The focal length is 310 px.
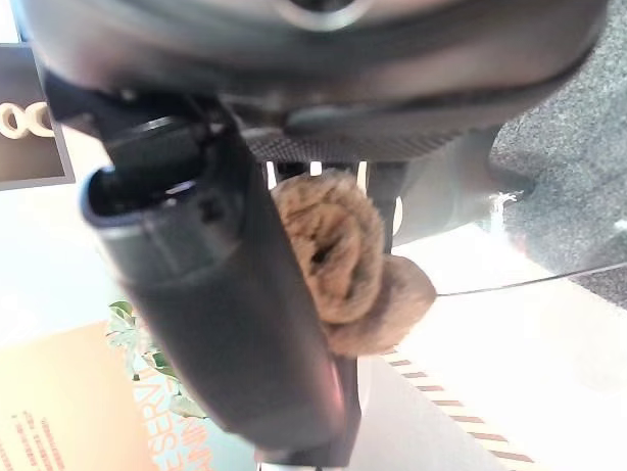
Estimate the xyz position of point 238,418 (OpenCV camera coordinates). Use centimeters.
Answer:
(-2.1, 5.2, 8.5)

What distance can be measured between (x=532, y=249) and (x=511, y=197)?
0.365 feet

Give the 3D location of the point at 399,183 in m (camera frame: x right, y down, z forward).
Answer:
(0.041, -0.025, 0.147)

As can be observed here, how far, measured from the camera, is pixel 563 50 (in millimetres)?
46

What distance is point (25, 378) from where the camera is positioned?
136.6cm

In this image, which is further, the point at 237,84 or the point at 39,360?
the point at 39,360

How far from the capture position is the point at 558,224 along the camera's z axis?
0.57 m

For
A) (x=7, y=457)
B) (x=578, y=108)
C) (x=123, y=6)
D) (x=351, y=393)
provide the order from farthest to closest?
(x=7, y=457)
(x=578, y=108)
(x=351, y=393)
(x=123, y=6)

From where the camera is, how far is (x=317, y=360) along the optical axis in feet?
0.29

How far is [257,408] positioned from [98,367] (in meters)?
1.86

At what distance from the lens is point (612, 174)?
0.49 meters

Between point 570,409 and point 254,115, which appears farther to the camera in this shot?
point 570,409

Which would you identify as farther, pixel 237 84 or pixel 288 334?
pixel 288 334

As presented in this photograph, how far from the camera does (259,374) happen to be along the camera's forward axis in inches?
3.03

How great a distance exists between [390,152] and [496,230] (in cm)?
70.2

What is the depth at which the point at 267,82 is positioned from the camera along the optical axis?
4.9cm

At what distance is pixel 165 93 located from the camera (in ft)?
0.17

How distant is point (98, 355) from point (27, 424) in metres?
0.42

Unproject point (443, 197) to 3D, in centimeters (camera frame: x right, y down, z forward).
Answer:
(16.2, -4.7, 38.7)

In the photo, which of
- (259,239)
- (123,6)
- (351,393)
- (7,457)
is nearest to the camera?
(123,6)

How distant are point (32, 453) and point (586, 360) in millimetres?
2158

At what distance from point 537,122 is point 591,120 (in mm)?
81

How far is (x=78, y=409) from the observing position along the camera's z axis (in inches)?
57.22
